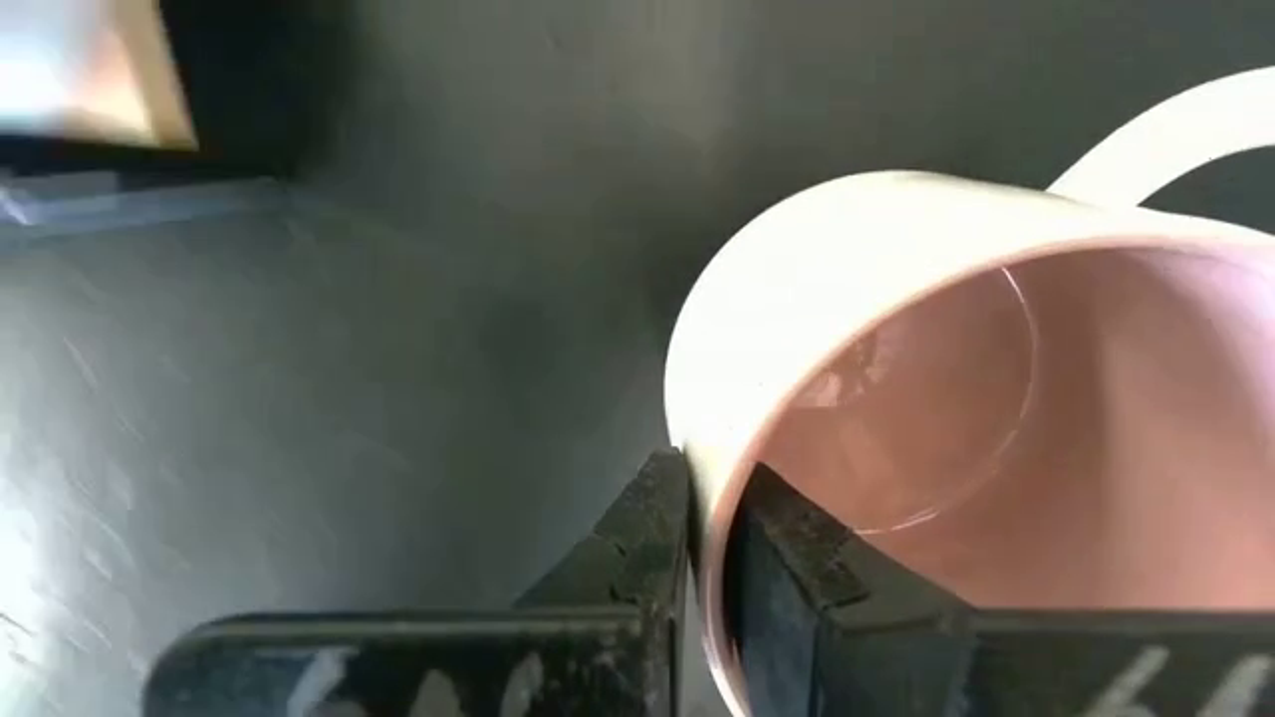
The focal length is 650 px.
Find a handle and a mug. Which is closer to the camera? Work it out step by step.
Handle: at (1176, 130), depth ≈ 16.9 cm
Mug: at (917, 419), depth ≈ 14.9 cm
Depths: 14.9 < 16.9
Closer to the camera: mug
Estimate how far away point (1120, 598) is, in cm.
11.8
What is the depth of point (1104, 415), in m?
0.13
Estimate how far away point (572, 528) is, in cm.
19.7
